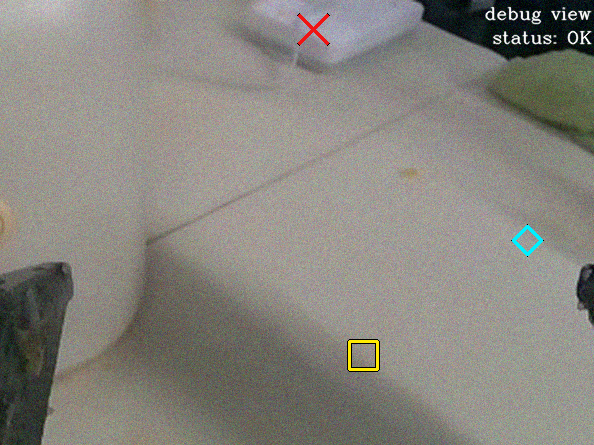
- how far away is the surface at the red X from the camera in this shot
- 590 millimetres
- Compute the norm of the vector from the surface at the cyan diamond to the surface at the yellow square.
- 168 millimetres
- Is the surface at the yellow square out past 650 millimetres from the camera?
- no
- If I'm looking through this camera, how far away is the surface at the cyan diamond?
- 459 millimetres
